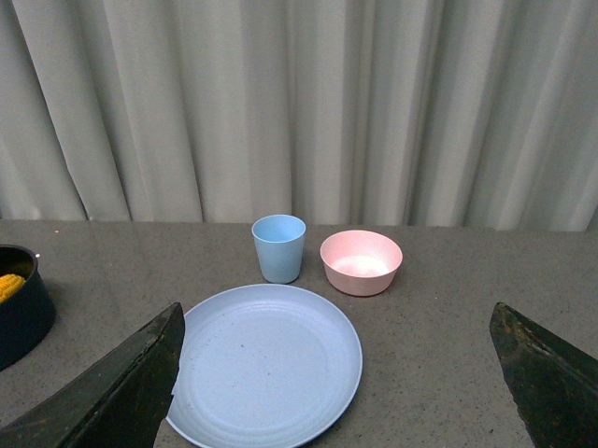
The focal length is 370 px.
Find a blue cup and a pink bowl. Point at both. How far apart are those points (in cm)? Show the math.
Blue cup: at (278, 233), depth ≈ 56.9 cm
Pink bowl: at (362, 260), depth ≈ 59.3 cm
Gap in the image plane ≈ 13.8 cm
Depth gap = 59.3 − 56.9 = 2.4 cm
Straight-line distance = √(gap in the image plane² + depth gap²) = √(13.8² + 2.4²) = 14.0 cm
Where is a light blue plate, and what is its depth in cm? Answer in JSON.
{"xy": [271, 371], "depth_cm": 41.1}
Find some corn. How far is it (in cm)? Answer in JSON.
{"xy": [11, 282], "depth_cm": 49.1}
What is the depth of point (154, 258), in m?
0.613
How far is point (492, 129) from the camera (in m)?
0.643
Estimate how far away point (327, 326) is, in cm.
45.9
